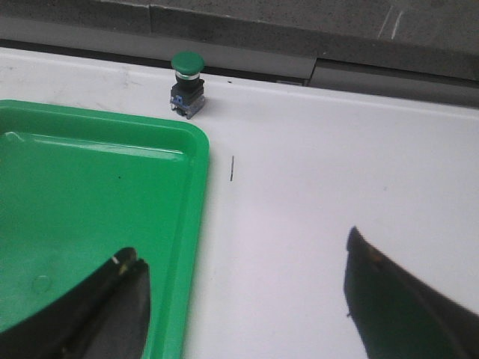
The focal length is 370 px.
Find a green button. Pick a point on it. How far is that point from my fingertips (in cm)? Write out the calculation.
Where the fingertips would meet: pixel (246, 271), depth ≈ 11.7 cm
Green button: pixel (187, 63), depth ≈ 42.8 cm
Forward = object depth − fingertip depth = 42.8 − 11.7 = 31.1 cm
Right of the fingertips ≈ -6.1 cm
Down from the fingertips ≈ -15.6 cm
Straight-line distance = √(forward² + right² + down²) = √(31.1² + (-6.1)² + (-15.6)²) = 35.3 cm
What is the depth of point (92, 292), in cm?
8.5
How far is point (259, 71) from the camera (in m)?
0.540
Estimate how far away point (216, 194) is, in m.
0.412
